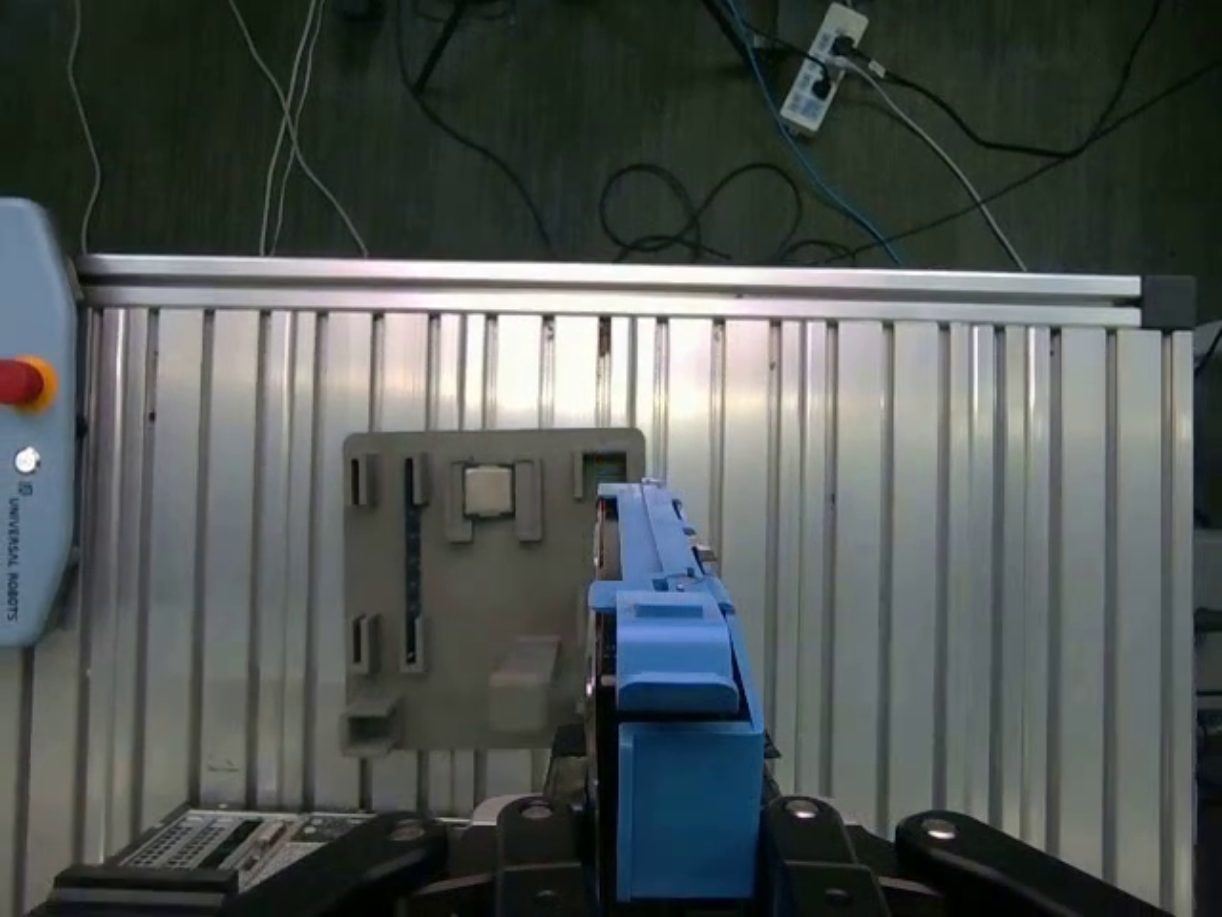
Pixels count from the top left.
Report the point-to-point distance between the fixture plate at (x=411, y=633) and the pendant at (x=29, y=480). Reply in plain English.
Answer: As the crow flies, the fixture plate at (x=411, y=633) to the pendant at (x=29, y=480) is 27.0 cm.
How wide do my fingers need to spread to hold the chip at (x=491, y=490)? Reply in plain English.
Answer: To fit around the chip at (x=491, y=490), the fingers should spread 3.2 cm.
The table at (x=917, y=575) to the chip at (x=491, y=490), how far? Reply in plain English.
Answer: As the crow flies, the table at (x=917, y=575) to the chip at (x=491, y=490) is 30.2 cm.
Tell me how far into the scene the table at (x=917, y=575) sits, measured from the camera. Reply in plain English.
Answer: By my estimate, the table at (x=917, y=575) is 52.8 cm from the camera.
